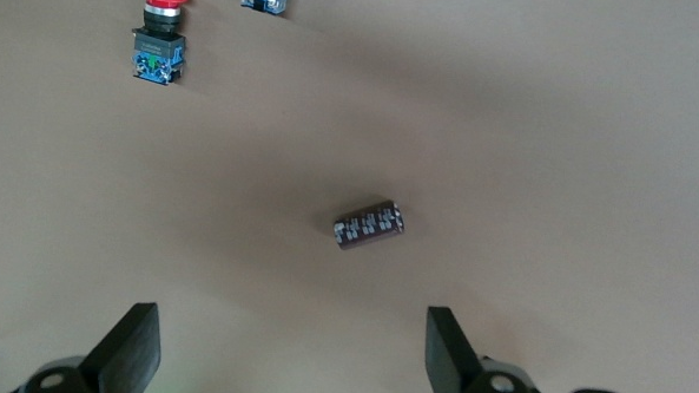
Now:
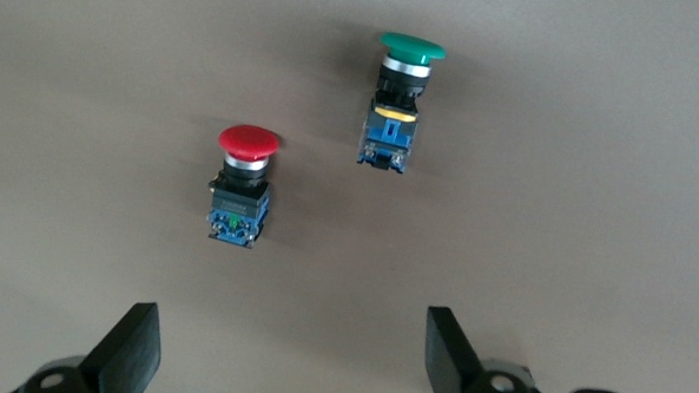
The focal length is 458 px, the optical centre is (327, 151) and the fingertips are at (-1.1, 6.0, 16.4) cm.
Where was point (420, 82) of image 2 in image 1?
out of view
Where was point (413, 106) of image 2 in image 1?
out of view
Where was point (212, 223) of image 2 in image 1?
[136, 64]
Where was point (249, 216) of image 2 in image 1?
[163, 56]
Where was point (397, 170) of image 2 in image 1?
[272, 13]
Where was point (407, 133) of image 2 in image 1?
out of view
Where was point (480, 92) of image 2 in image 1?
out of view
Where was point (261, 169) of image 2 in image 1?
[173, 16]
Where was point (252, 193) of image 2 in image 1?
[166, 37]
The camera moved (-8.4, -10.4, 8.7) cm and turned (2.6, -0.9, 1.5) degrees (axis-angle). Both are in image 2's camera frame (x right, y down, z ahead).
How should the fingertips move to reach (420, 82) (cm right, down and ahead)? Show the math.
In image 1: out of view, so can't triangulate
Depth by eye ≈ 26.3 cm
Right of the camera = (x - centre x) * depth / focal length = (420 - 327) * 26.3 / 458 = 5.3 cm
Down from the camera = (y - centre y) * depth / focal length = (82 - 151) * 26.3 / 458 = -4.0 cm
Offset = (right, down, depth) - fingertips = (5.3, -4.0, 26.3) - (-1.1, 6.0, 16.4) = (6.4, -10.0, 9.9) cm
Between the fingers? no
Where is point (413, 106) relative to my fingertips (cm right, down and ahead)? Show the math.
In image 1: out of view, so can't triangulate
Depth by eye ≈ 27.3 cm
Right of the camera = (x - centre x) * depth / focal length = (413 - 327) * 27.3 / 458 = 5.1 cm
Down from the camera = (y - centre y) * depth / focal length = (106 - 151) * 27.3 / 458 = -2.7 cm
Offset = (right, down, depth) - fingertips = (5.1, -2.7, 27.3) - (-1.1, 6.0, 16.4) = (6.2, -8.7, 10.9) cm
Between the fingers? no
